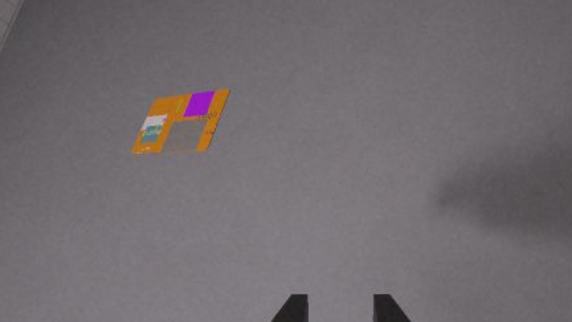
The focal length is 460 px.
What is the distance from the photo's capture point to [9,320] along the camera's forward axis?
369mm

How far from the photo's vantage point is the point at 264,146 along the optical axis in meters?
0.310

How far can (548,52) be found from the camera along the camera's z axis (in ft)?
0.746

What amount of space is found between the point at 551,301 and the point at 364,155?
12.2cm

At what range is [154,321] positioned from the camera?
28.7 cm

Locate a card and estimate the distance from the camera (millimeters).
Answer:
(182, 122), 373 millimeters

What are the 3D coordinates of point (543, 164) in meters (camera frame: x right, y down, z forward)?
(0.119, 0.002, 0.201)

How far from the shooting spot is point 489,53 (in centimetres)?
24.7

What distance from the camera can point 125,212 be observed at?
1.171ft

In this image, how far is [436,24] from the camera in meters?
0.279

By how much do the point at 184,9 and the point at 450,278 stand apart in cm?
37.3

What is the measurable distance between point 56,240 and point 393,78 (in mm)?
295

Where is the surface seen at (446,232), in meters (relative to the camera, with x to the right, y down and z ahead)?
(0.077, 0.034, 0.212)

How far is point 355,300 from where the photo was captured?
0.725 ft
